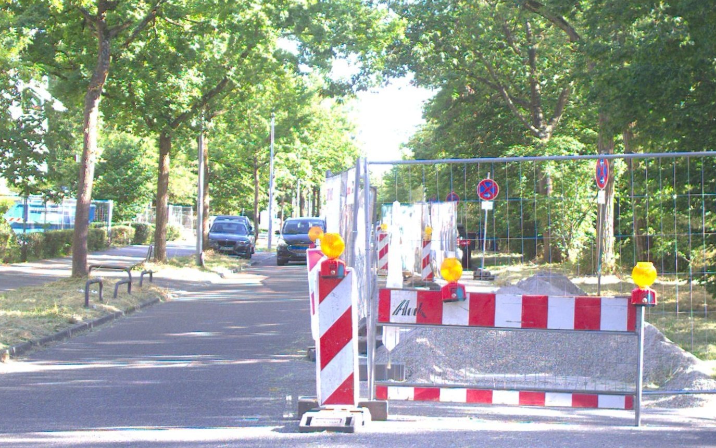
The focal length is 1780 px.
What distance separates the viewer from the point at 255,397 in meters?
15.7

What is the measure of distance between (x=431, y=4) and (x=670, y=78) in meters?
24.8

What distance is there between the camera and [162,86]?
1829 inches

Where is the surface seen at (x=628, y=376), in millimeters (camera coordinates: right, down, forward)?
(2706, 1516, 17879)

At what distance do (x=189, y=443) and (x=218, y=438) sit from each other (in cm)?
34

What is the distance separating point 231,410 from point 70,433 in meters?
1.76

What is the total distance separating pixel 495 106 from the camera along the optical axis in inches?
2540

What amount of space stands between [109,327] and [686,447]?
14.9 m

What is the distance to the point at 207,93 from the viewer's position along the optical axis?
48029 millimetres

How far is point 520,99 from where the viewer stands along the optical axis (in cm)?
6140

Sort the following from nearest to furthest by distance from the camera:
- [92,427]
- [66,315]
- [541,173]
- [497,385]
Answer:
[92,427] < [497,385] < [66,315] < [541,173]

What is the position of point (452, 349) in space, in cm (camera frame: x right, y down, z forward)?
(97, 128, 1832)

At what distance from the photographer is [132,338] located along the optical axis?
2404cm

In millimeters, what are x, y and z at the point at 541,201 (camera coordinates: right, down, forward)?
(6261, -771, 60786)

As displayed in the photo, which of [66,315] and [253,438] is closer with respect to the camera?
[253,438]

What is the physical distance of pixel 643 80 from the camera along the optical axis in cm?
2950

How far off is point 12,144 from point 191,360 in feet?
118

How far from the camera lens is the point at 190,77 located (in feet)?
147

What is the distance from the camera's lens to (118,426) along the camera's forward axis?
13705mm

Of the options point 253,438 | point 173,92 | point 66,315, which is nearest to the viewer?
point 253,438

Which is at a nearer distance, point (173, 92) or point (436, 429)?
point (436, 429)

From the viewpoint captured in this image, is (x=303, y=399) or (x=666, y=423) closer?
(x=666, y=423)

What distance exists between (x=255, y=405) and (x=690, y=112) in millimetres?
13449
